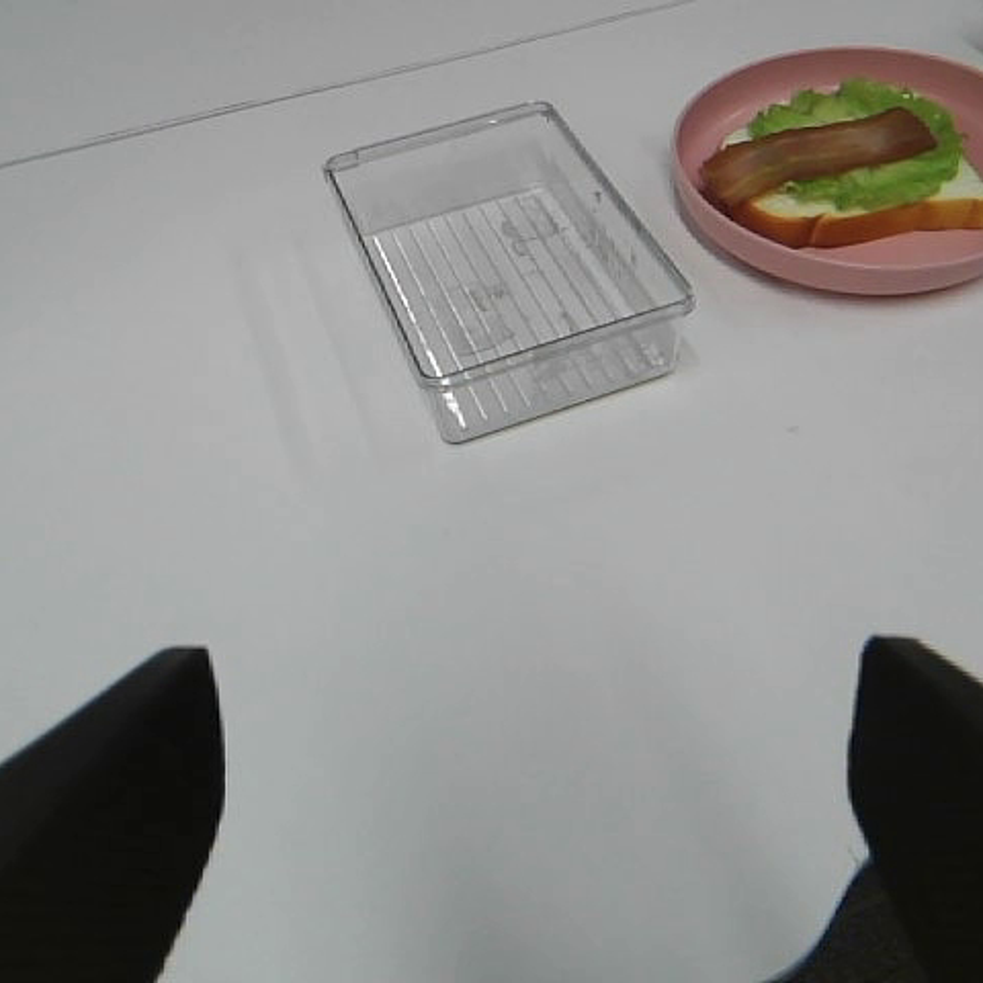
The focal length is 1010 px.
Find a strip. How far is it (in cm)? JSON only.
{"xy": [744, 173], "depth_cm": 55.1}
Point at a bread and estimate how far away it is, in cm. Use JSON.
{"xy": [961, 203], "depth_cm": 53.9}
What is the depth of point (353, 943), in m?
0.335
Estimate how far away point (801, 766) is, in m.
0.366
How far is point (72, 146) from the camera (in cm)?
66.2
